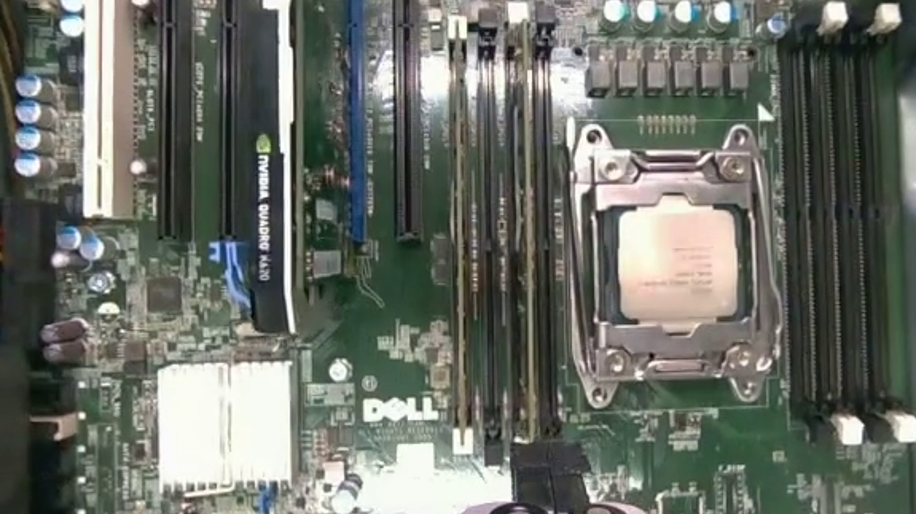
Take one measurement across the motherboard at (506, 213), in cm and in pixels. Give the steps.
True span ≈ 30.2 cm
Edges: (59, 230), (897, 200)
Span in pixels = √((897 − 59)² + (230 − 200)²) = 839 px
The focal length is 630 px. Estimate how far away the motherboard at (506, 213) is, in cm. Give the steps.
Distance = focal length × true span ÷ span in pixels = 630 × 30.2 ÷ 839 = 22.7 cm
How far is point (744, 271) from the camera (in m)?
0.23
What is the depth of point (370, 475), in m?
0.22
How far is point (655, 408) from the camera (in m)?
0.23
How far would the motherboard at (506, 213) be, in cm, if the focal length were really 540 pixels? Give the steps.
Distance = focal length × true span ÷ span in pixels = 540 × 30.2 ÷ 839 = 19.4 cm
